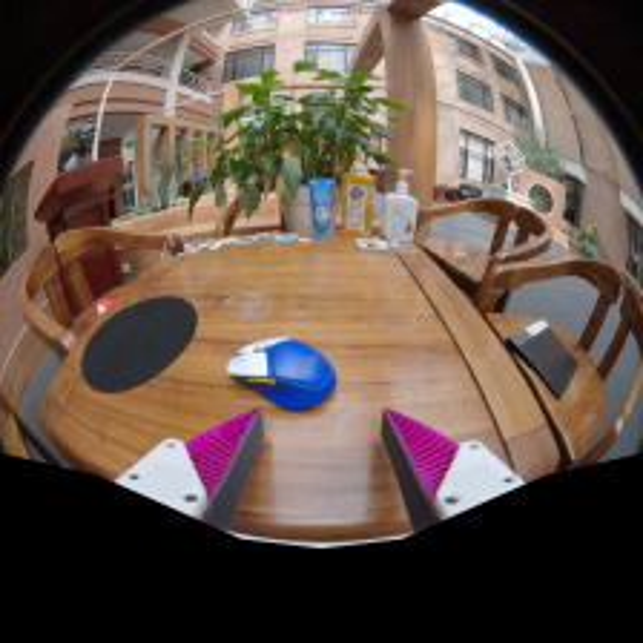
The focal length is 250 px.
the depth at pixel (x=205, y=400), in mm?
219 mm
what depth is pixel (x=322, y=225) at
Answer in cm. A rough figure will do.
61 cm
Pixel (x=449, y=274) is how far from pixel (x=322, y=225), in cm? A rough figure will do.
64 cm
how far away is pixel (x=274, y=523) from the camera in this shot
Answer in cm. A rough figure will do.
13 cm
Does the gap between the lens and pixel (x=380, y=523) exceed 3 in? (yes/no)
yes
